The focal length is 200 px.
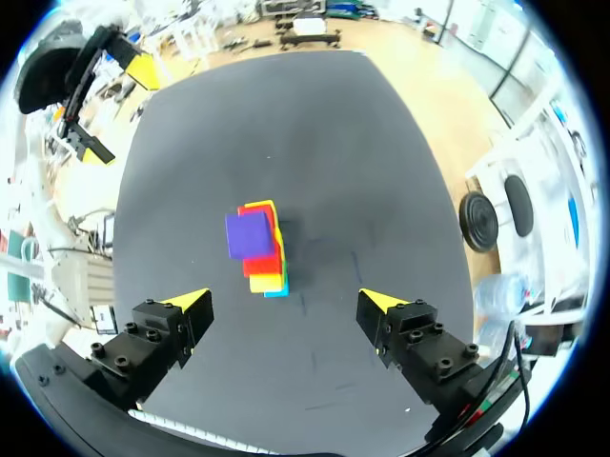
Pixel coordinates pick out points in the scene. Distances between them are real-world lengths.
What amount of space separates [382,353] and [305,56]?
0.614 meters

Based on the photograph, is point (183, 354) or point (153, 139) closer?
point (183, 354)

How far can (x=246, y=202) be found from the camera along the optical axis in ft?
1.002

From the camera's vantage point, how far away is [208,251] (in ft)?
0.943

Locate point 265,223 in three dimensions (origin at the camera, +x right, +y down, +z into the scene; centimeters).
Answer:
(-2.2, 0.1, 16.0)

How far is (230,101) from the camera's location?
0.373m

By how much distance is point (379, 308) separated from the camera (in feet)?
0.260

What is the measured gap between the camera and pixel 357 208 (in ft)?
0.956

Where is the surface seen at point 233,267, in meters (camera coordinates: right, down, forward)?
(-0.086, 0.065, 0.279)

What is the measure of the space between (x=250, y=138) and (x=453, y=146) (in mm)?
1672

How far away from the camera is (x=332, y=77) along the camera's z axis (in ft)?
1.237

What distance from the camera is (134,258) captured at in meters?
0.291

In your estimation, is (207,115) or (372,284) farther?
(207,115)

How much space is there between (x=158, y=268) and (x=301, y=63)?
56.4 cm

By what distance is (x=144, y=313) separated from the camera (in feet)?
0.193

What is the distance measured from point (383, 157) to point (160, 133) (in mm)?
484

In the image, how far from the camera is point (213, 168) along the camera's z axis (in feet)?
1.075

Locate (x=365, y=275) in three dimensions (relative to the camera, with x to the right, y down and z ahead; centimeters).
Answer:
(10.2, 7.5, 26.4)

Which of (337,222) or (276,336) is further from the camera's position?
(337,222)

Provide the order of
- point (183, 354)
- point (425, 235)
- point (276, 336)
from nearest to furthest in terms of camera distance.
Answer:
point (183, 354) < point (276, 336) < point (425, 235)

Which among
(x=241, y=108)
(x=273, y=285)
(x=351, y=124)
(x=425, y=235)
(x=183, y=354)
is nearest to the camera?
(x=183, y=354)

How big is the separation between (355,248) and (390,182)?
0.421ft

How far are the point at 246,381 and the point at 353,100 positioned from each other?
1.792ft
